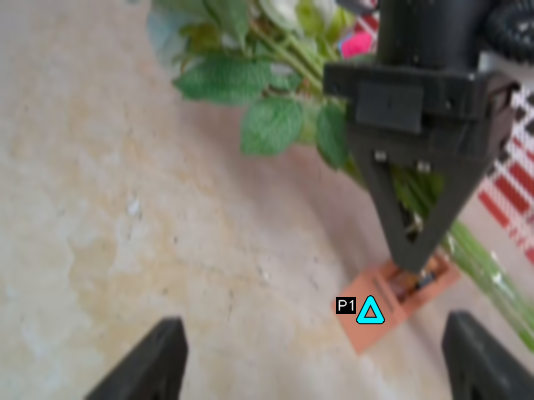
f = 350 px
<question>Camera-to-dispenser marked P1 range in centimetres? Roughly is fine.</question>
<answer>28 cm</answer>
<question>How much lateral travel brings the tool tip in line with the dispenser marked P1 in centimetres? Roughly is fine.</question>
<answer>right by 5 cm</answer>
